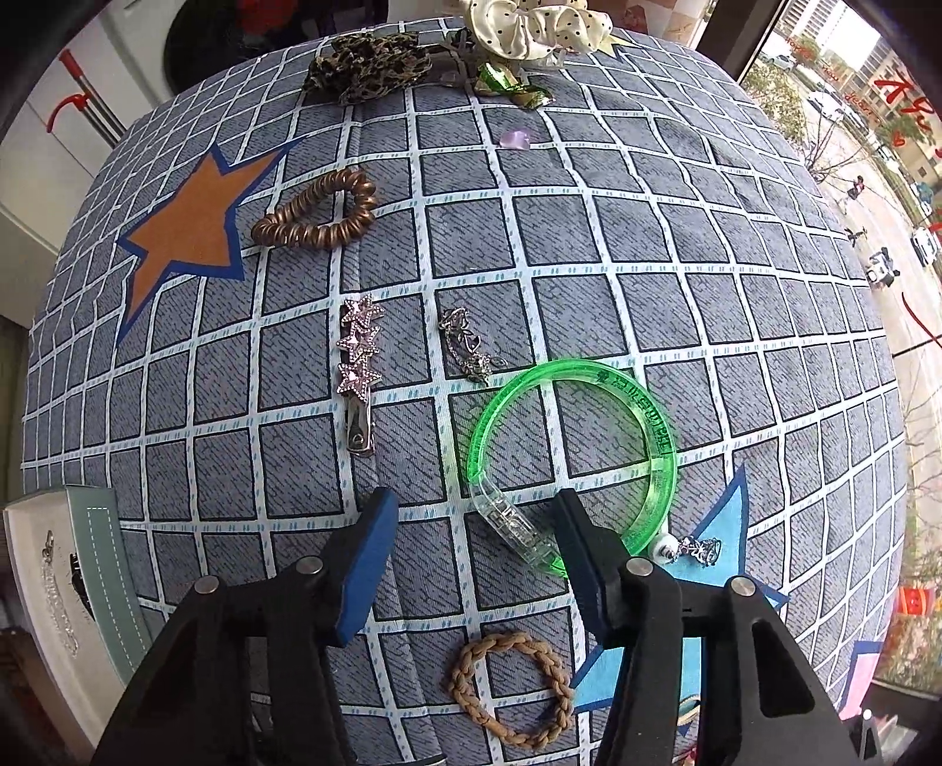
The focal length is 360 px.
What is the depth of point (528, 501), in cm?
12.7
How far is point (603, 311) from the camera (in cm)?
14.1
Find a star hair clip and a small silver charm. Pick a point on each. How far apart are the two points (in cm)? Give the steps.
Star hair clip: pixel (358, 344), depth ≈ 13.1 cm
Small silver charm: pixel (476, 365), depth ≈ 13.4 cm
Difference across the image ≈ 4.5 cm
Depth difference = 13.4 - 13.1 = 0.3 cm
Total distance = sqrt(difference across the image^2 + depth difference^2) = sqrt(4.5^2 + 0.3^2) = 4.5 cm
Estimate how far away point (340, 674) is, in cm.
11.1
